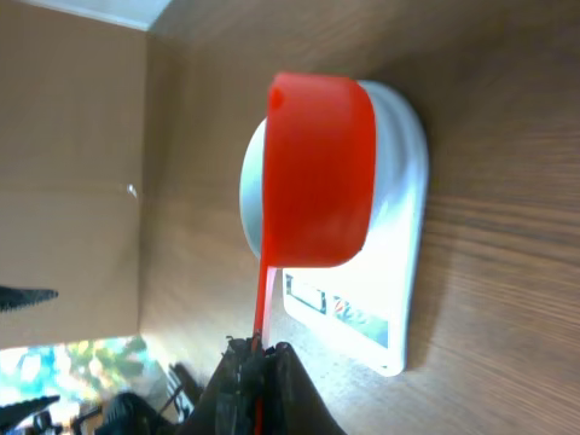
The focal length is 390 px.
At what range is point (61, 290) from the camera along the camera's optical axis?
0.957m

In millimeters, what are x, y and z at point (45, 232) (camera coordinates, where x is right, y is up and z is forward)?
(-601, -37, 926)

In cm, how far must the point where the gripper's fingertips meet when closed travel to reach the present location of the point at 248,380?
2.2

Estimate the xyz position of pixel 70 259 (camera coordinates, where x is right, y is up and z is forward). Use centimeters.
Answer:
(-55.8, -10.6, 96.3)

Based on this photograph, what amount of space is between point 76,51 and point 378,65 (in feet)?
2.906

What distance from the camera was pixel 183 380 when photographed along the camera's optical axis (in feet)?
2.310

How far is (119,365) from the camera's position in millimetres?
2650

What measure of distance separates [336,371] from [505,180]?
0.228 m

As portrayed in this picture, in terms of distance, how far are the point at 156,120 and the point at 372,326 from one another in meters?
0.777

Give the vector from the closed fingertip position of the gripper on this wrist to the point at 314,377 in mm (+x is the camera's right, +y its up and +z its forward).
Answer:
(30, -127, 303)

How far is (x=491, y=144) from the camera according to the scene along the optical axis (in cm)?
25.2

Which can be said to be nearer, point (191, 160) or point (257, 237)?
point (257, 237)

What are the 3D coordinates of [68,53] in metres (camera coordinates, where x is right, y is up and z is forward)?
(-0.538, 0.397, 0.915)

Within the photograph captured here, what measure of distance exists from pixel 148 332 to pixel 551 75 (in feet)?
3.208

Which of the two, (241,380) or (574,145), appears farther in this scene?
(574,145)

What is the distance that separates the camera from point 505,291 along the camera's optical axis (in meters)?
0.243

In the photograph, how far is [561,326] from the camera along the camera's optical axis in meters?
0.219

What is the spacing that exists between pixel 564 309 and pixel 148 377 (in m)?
2.992

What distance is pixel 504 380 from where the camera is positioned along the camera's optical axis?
0.243 metres

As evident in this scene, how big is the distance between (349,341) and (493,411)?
11.6 centimetres

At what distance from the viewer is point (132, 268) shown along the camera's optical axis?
3.438 feet

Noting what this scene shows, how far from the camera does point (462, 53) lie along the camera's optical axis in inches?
10.55

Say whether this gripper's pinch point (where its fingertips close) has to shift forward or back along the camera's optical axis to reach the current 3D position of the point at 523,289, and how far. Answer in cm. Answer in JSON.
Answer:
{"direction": "forward", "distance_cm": 14.0}

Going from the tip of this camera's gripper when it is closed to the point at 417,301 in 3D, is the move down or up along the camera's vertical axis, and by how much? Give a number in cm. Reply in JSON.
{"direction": "down", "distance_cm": 2.8}

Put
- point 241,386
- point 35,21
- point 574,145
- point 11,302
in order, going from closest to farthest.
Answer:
1. point 241,386
2. point 574,145
3. point 11,302
4. point 35,21

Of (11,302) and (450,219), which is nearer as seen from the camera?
(450,219)

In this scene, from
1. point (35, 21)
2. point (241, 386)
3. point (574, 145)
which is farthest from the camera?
point (35, 21)
